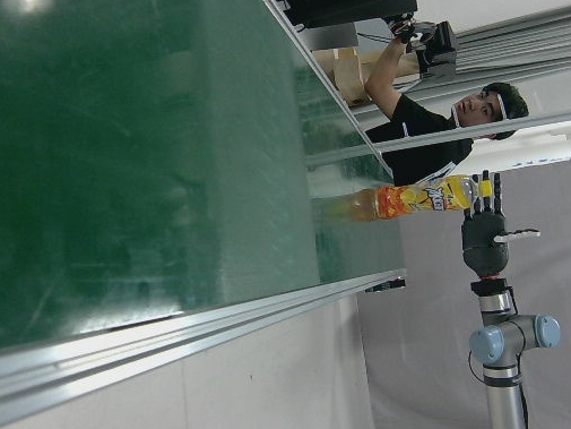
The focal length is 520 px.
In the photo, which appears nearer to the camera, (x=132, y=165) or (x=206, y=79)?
(x=132, y=165)

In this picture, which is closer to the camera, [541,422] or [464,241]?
[464,241]

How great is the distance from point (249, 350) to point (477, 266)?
2.361 ft

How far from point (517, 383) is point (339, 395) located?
43.3 centimetres

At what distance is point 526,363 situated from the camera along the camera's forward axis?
61.72 inches

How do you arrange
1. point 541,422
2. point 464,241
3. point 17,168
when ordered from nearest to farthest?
1. point 17,168
2. point 464,241
3. point 541,422

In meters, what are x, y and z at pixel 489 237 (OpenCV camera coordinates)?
(0.511, 0.057, 1.286)

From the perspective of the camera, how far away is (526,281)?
157.7 cm

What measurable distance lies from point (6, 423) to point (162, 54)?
0.556 ft

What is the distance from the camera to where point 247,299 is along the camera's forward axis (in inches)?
12.59

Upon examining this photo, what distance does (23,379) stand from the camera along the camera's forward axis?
0.16m

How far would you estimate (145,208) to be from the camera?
0.727 ft

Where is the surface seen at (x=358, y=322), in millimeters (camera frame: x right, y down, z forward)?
(243, 354, 1725)

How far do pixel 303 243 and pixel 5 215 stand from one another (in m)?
0.32

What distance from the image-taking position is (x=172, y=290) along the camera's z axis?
236mm

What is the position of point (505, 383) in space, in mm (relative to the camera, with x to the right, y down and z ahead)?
(485, 371, 1135)

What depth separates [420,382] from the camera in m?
1.66

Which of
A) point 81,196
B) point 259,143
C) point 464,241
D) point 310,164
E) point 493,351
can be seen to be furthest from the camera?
point 464,241

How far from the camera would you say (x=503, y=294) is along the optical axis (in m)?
1.26

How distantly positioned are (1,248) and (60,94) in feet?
0.19

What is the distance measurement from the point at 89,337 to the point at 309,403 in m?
0.97

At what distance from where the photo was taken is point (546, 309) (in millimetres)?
1553

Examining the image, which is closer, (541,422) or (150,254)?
(150,254)
